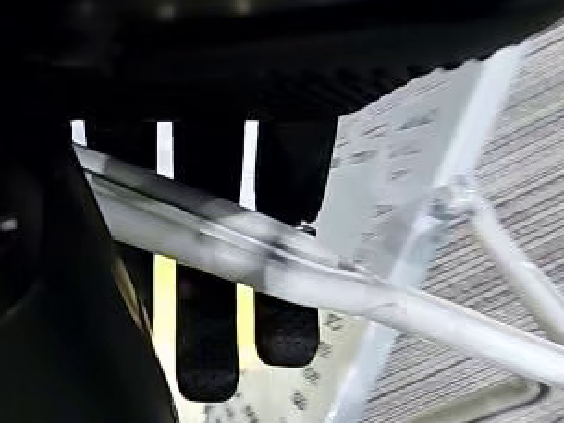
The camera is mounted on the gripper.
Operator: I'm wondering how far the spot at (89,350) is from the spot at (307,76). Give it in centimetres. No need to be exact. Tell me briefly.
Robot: Between the spot at (307,76) and the spot at (89,350), the distance is 4 cm.
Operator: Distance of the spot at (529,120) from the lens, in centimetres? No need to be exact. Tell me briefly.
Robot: The spot at (529,120) has a depth from the camera of 79 cm.
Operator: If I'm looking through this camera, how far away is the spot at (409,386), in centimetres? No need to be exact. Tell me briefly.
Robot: From the viewpoint of this photo, the spot at (409,386) is 66 cm away.
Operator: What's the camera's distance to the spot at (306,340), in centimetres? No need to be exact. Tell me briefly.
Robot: Along the camera's viewing axis, the spot at (306,340) is 13 cm out.
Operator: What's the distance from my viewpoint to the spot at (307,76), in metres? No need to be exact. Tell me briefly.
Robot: The camera sees the spot at (307,76) at a depth of 0.07 m.
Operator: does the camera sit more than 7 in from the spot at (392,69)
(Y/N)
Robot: N
